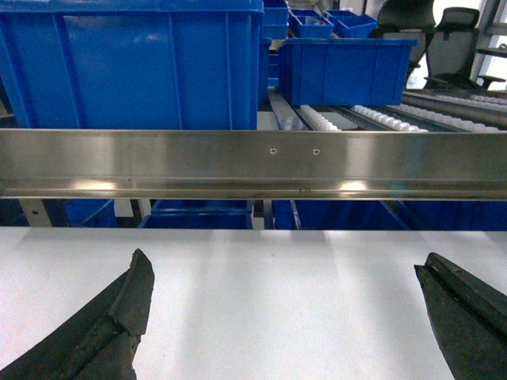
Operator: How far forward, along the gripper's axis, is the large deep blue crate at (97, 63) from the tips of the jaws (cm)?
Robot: 34.8
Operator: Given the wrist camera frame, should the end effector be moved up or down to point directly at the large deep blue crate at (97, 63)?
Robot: up
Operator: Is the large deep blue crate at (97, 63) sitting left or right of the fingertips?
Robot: left
